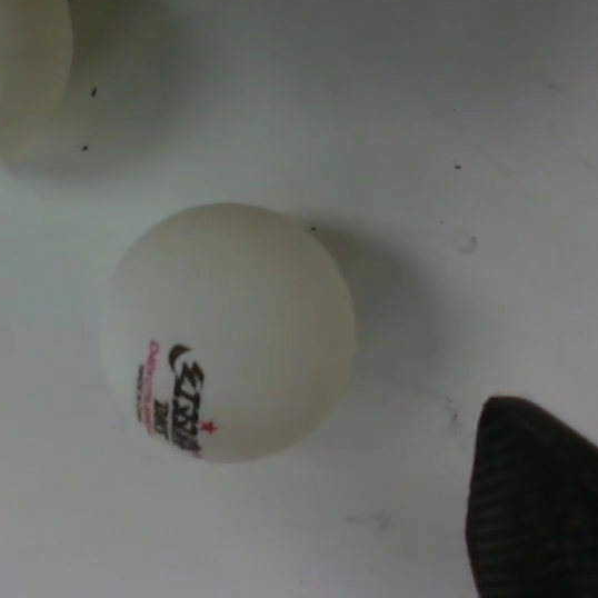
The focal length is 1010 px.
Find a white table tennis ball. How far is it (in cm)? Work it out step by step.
Position in the image: (228, 310)
Edge pixels: (227, 205), (227, 461)
Span in the image = 461 − 205 = 256 px
Physical span ≈ 3.9 cm
Distance = focal length × physical span / span in the image = 1010 × 3.9 / 256 = 15.4 cm
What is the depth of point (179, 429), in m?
0.146
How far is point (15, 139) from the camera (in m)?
0.159
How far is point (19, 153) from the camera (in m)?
0.183
